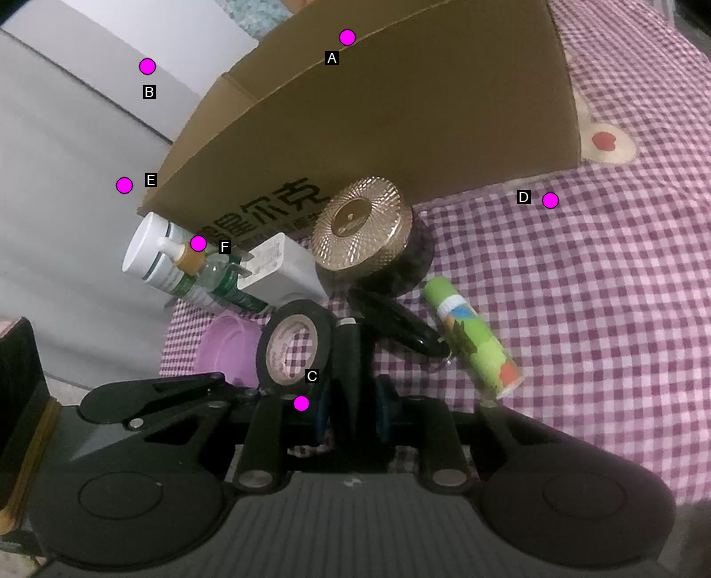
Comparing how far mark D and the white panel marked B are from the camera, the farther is the white panel marked B.
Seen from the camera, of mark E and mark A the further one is mark E.
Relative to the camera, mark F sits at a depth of nine inches.
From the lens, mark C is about four inches away.
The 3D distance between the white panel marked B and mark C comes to forty-five inches.
